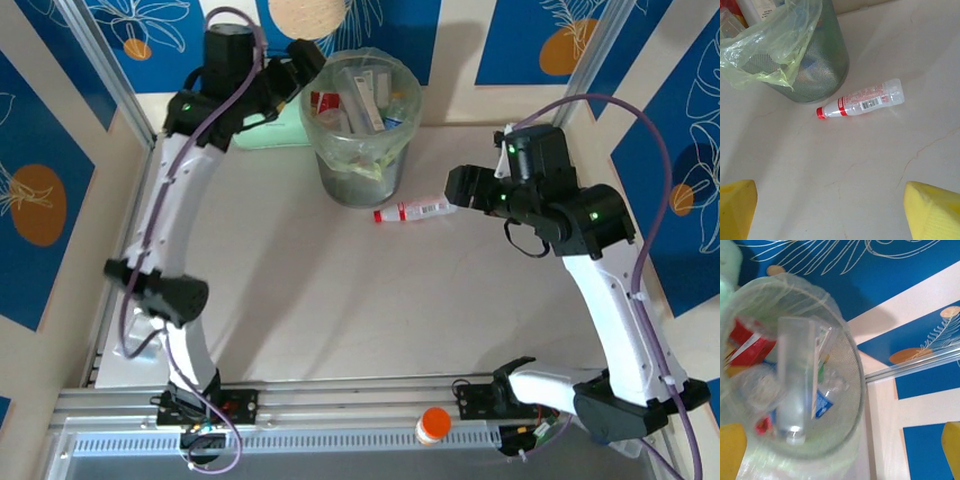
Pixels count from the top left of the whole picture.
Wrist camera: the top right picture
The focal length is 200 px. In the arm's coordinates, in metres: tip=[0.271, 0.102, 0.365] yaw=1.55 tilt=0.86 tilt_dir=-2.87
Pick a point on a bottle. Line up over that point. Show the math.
Bottle: pixel (861, 100)
Going straight down, the gripper lands at: (882, 190)
Error right in the image ≈ -0.027 m
Error up in the image ≈ 0.183 m
Image right, in the arm's axes = (cos(yaw), sin(yaw)) = (cos(1.55), sin(1.55)) = (0.021, 1.000)
Image up, in the arm's axes = (-sin(yaw), cos(yaw)) = (-1.000, 0.021)
Move = error right × image right + error up × image up = -0.027 × (0.021, 1.000) + 0.183 × (-1.000, 0.021) = (-0.184, -0.023) m
Target = tip + move = (0.271, 0.102) + (-0.184, -0.023) = (0.087, 0.079) m
Length of the move = √((-0.184)² + (-0.023)²) = 0.185 m
Lined up before moving (within 0.02 m)? 0.185 ≥ 0.02, so no
